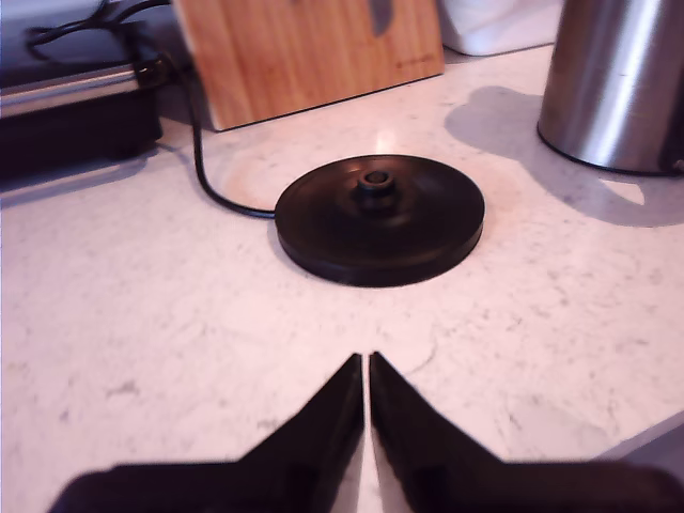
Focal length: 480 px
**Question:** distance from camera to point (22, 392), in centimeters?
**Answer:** Around 26.2 centimeters.

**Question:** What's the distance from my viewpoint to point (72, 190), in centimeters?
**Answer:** Roughly 43.6 centimeters from the viewpoint.

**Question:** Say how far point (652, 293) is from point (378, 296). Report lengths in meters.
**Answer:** They're about 0.160 meters apart.

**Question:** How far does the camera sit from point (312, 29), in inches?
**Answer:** 20.1 inches.

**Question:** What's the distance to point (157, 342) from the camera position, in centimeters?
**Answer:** Roughly 28.4 centimeters.

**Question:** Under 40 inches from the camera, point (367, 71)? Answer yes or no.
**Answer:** yes

